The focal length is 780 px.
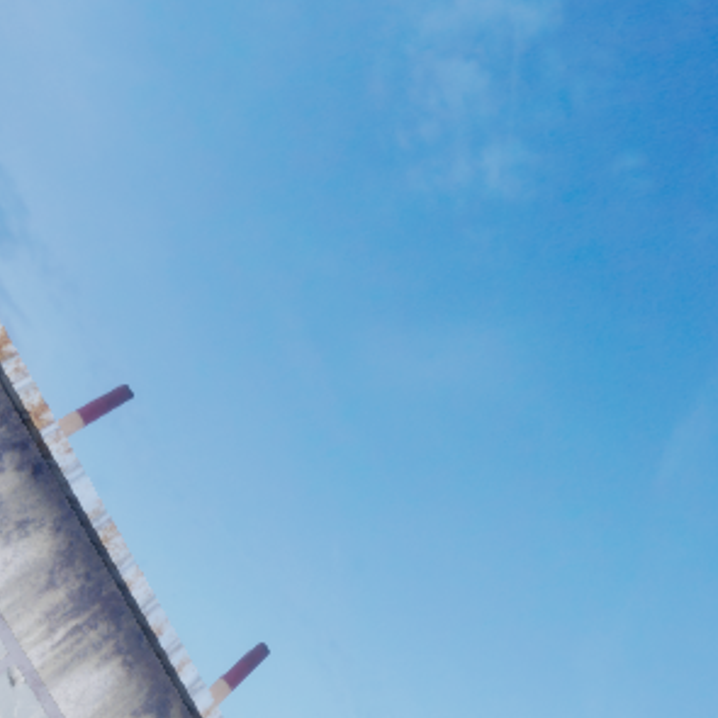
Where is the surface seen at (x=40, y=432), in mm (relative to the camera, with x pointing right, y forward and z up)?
(-2876, 6872, -651)

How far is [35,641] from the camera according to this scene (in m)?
6.99

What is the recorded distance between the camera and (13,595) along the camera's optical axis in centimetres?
692

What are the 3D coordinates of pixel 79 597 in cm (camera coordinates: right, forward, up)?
(-268, 730, -225)

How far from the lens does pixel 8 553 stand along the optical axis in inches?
273

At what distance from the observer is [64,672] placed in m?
7.12

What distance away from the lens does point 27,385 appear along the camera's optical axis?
22.5 ft

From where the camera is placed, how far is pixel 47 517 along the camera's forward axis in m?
7.21

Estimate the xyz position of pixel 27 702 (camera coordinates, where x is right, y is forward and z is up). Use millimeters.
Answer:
(-7452, 17201, -7641)

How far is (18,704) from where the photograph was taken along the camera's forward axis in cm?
1775

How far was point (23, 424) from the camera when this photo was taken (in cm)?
717

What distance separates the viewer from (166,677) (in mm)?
7762
